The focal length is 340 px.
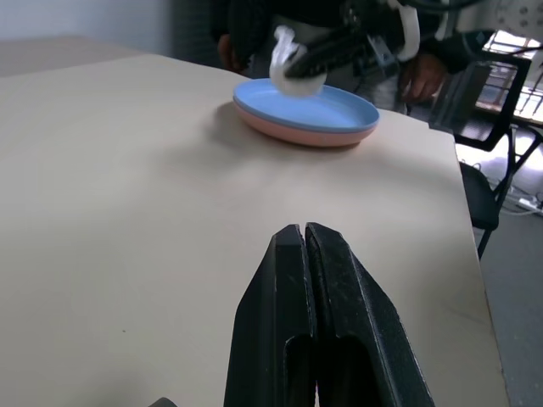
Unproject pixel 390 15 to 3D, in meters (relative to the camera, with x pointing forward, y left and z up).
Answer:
(0.268, -0.096, 0.153)

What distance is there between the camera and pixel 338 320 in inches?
2.36

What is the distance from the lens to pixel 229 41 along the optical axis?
0.88 m

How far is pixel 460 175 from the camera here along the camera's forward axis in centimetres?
38.5

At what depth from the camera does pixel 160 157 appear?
1.046 feet

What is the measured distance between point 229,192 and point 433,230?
0.18 m

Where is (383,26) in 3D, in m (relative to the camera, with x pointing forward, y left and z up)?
(0.272, -0.091, 0.146)

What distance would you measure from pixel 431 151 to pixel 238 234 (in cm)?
32.0

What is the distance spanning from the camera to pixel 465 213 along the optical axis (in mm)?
317

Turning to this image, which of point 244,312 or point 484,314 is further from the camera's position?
point 484,314

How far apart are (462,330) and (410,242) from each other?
0.08 m

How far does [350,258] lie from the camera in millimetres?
76

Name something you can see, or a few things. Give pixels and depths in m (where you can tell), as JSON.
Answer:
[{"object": "black chair", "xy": [480, 198]}, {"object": "pink round plate", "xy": [293, 134], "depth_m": 0.363}, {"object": "light blue round plate", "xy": [327, 106], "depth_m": 0.500}]

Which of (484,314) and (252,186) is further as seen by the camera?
(252,186)

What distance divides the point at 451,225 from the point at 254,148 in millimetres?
205

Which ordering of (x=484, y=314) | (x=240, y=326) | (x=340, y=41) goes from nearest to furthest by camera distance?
1. (x=240, y=326)
2. (x=484, y=314)
3. (x=340, y=41)

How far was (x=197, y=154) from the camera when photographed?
333 millimetres

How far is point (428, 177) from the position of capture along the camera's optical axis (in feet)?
1.20
